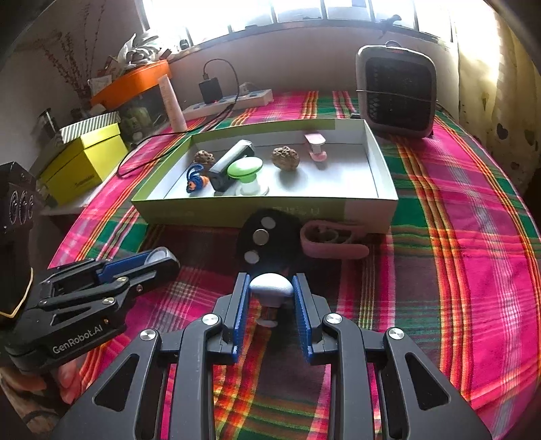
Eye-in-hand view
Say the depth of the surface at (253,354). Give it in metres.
0.109 m
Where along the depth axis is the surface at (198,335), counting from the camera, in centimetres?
6.8 cm
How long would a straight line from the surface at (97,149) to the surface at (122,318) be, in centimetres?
47.6 cm
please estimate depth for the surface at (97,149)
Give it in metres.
0.340 m
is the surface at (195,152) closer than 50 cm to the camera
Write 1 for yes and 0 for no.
1
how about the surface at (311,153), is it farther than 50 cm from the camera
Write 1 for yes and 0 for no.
0
